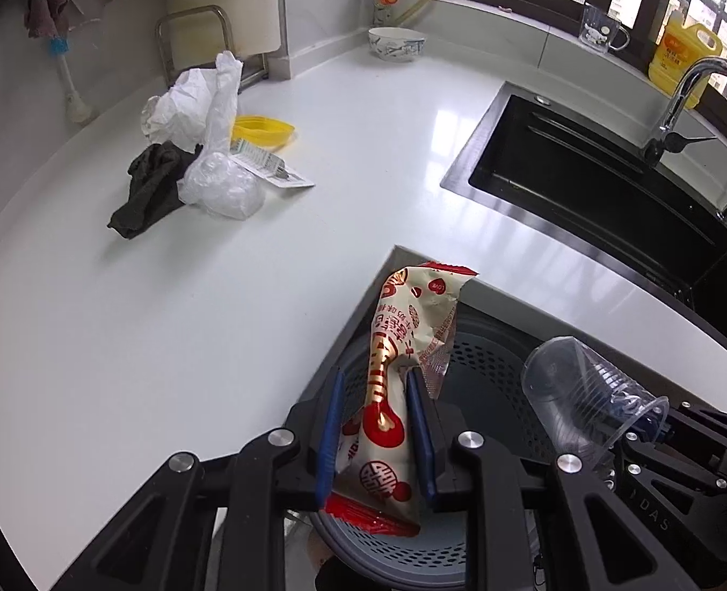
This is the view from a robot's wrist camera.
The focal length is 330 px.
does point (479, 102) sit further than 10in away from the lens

Yes.

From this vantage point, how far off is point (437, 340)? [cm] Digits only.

13.3

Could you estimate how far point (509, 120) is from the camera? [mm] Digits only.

528

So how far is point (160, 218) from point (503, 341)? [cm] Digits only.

37.0

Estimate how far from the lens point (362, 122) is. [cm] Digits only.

38.3

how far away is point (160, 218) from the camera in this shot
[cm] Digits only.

28.6

